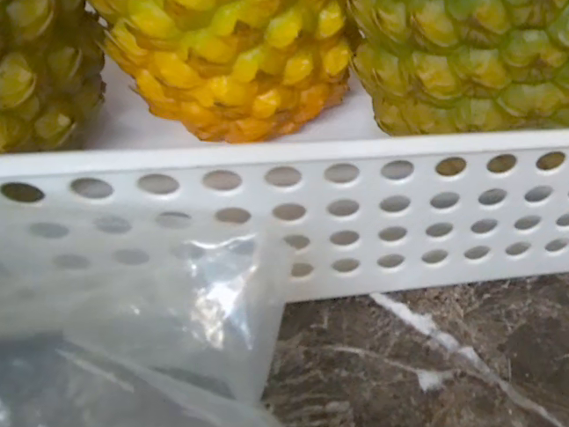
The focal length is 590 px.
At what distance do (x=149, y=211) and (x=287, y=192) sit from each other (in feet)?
0.114

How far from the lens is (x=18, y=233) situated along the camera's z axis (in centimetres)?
17.9

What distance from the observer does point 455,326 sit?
20.3 cm

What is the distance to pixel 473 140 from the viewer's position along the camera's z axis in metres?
0.145

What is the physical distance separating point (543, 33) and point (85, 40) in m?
0.158

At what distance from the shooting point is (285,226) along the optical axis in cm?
17.5

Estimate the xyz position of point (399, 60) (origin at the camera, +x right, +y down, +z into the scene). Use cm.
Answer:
(3.7, -4.6, 18.6)

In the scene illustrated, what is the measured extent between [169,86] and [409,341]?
0.377 ft

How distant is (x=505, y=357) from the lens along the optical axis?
193 mm

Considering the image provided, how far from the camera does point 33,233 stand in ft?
0.588

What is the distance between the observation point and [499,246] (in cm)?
18.6

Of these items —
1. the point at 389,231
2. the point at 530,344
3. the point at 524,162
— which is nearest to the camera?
the point at 524,162

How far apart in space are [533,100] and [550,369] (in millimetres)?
87

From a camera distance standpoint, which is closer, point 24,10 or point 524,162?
point 524,162

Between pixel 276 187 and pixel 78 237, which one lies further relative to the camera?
pixel 78 237

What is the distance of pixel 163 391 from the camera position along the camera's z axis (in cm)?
20.5

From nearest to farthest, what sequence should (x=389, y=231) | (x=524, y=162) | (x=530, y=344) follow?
(x=524, y=162) < (x=389, y=231) < (x=530, y=344)

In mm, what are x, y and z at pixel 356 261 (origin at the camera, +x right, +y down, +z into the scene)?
(24, 14, 189)

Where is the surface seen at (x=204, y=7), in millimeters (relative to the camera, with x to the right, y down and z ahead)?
(-21, -57, 189)

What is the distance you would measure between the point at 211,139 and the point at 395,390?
108 millimetres

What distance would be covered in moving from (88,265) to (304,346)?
67mm

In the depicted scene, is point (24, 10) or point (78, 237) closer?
point (78, 237)

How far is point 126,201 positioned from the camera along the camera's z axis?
166mm
